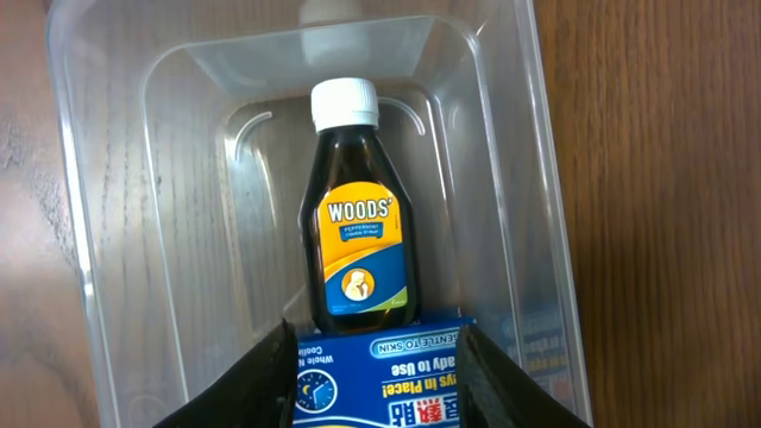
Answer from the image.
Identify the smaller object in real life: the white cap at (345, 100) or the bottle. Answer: the white cap
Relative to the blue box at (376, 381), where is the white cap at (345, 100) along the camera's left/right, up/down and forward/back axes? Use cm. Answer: left 1.4cm / up 12.1cm / forward 0.9cm
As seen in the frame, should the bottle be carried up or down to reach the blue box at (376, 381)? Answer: down
